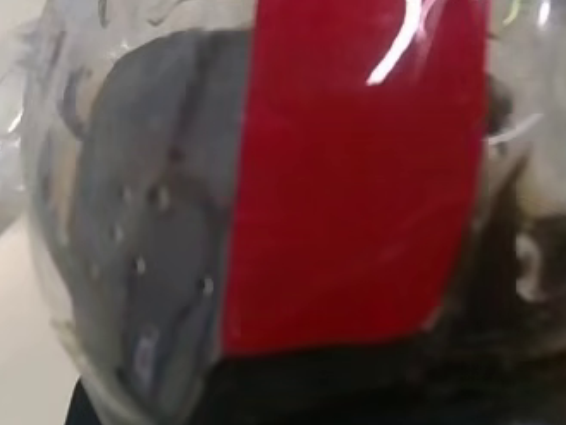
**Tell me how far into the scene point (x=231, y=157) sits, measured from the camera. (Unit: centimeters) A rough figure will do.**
8 centimeters

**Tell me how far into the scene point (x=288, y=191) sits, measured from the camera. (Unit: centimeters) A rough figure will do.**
7 centimeters

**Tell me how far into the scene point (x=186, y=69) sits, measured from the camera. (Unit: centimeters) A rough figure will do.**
9 centimeters

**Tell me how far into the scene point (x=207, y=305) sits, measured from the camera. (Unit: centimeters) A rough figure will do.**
8 centimeters

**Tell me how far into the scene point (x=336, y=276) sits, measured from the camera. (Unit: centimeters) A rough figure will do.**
7 centimeters

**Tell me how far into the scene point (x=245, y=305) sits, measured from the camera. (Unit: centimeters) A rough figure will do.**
8 centimeters

